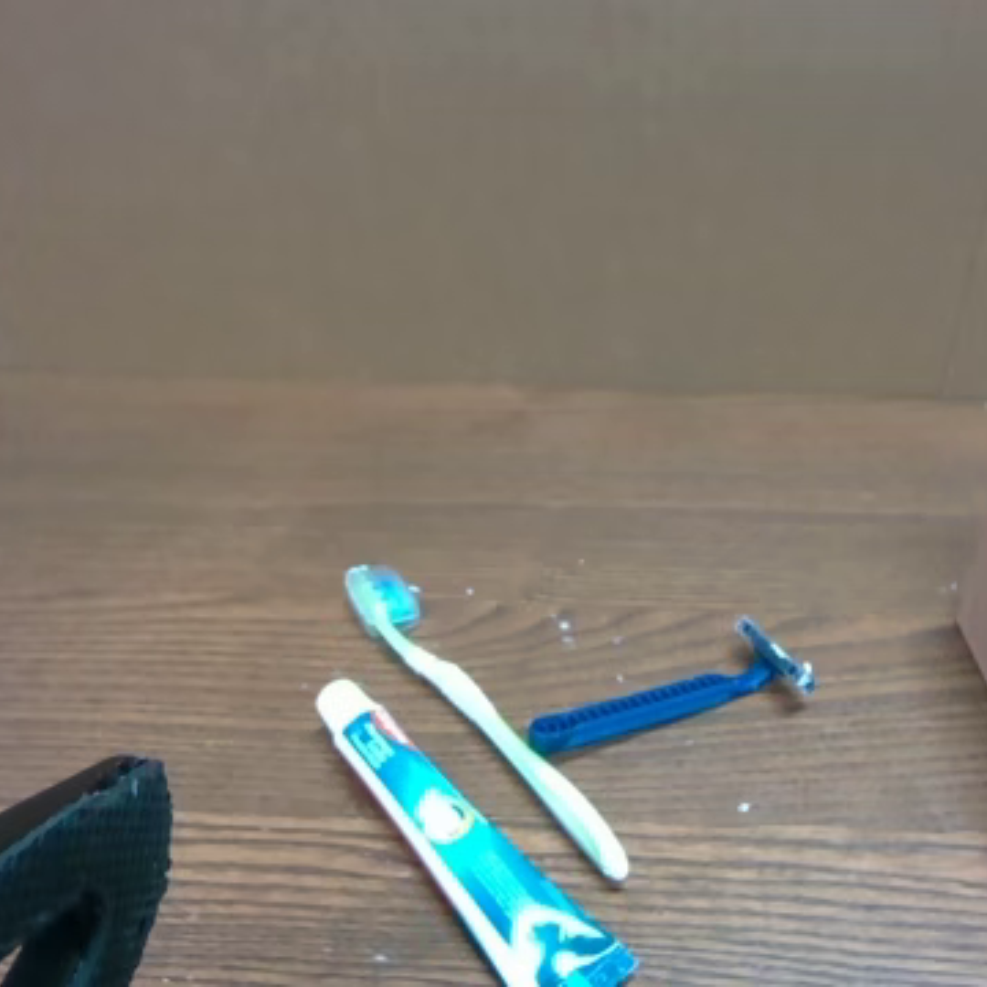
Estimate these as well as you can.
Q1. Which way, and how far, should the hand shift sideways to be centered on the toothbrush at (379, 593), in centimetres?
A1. Approximately 9.0cm left.

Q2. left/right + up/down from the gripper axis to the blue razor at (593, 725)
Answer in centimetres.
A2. Go 0.2cm right and 14.6cm down.

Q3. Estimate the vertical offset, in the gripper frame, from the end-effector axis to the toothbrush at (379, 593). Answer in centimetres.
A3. Move the gripper 13.5cm down.

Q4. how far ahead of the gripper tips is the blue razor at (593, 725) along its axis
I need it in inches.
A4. 7.3in.

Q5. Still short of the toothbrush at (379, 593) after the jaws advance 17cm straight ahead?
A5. Yep.

